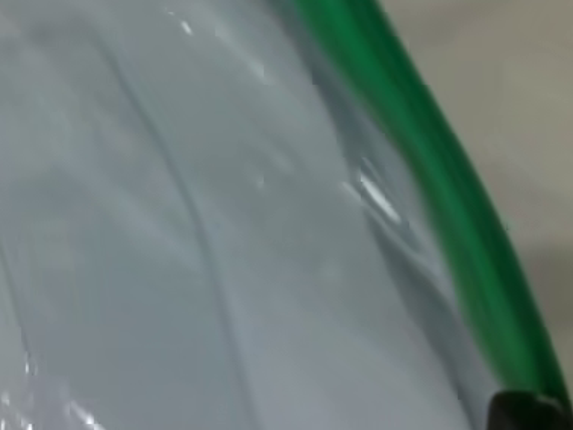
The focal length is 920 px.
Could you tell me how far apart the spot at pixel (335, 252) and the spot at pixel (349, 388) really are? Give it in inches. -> They're about 1.3 in apart.
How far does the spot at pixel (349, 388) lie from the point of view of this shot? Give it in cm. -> Looks like 21.8 cm.
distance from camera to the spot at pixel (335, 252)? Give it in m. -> About 0.221 m from the camera.
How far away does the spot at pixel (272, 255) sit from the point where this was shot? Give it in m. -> Somewhere near 0.223 m.
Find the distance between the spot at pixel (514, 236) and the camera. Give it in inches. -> Close to 8.5 in.
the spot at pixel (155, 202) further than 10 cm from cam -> Yep
